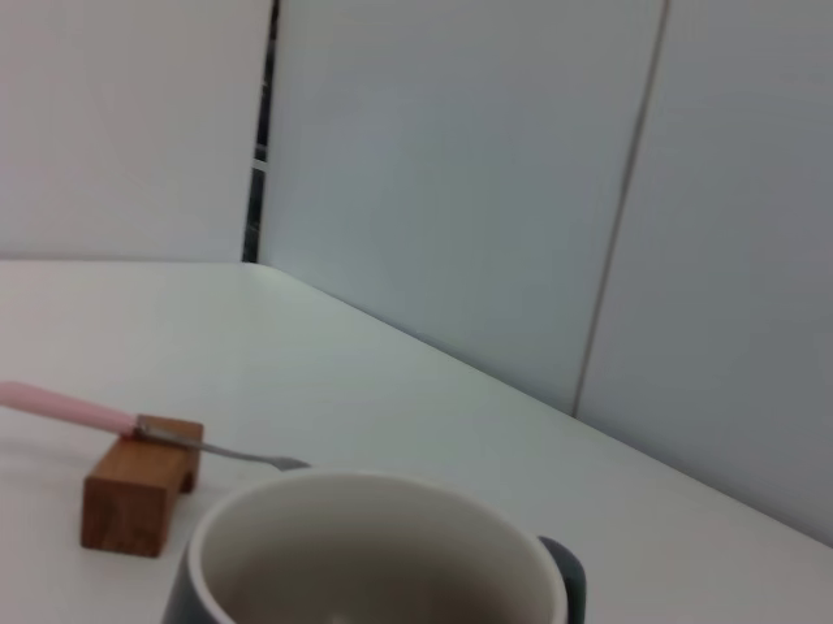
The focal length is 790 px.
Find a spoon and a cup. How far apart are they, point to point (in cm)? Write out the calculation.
Spoon: at (24, 397), depth ≈ 32.1 cm
Cup: at (319, 546), depth ≈ 19.6 cm
Difference across the image ≈ 13.8 cm
Depth difference = 32.1 - 19.6 = 12.5 cm
Straight-line distance = sqrt(difference across the image^2 + depth difference^2) = sqrt(13.8^2 + 12.5^2) = 18.6 cm
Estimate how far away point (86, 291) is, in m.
0.614
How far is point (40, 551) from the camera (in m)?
0.293
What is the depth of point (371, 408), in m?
0.490
